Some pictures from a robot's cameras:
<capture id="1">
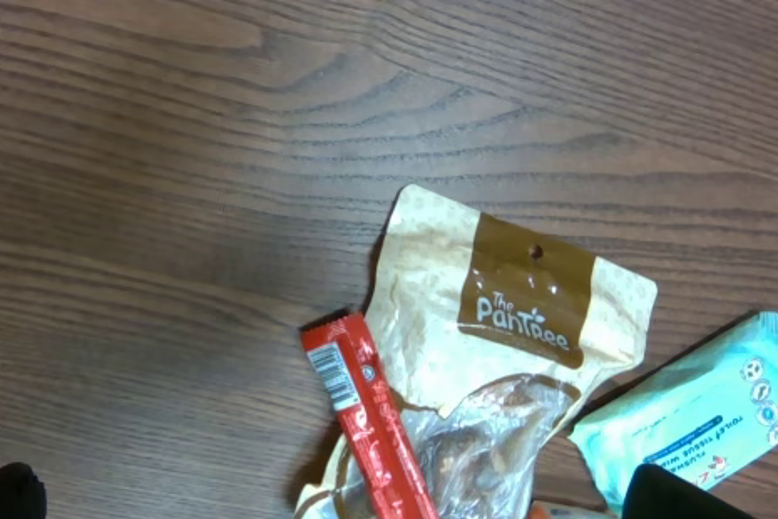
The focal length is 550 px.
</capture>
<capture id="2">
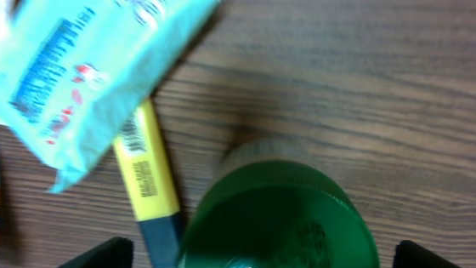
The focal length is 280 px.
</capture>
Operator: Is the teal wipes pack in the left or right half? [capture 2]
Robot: left
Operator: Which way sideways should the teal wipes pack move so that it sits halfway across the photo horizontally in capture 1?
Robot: left
